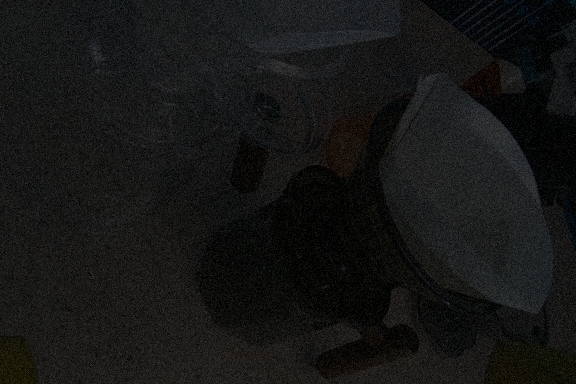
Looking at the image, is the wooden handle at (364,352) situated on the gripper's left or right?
Right.

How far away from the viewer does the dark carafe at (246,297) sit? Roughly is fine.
11 inches.

